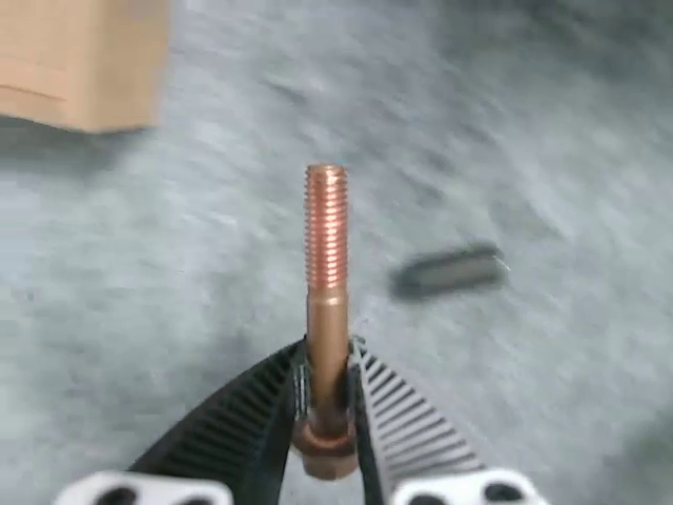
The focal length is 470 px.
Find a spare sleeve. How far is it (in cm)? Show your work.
Position in the image: (447, 270)
Opposite edges: (391, 283), (502, 260)
Apparent size = √((502 - 391)² + (283 - 260)²) = 113 px
Physical size ≈ 4.7 cm
Depth = focal length · physical size / apparent size = 470 · 4.7 / 113 = 19.5 cm
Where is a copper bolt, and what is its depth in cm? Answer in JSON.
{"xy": [327, 263], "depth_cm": 10.4}
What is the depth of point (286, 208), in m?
0.194
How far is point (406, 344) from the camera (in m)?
0.218
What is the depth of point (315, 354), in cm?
11.3
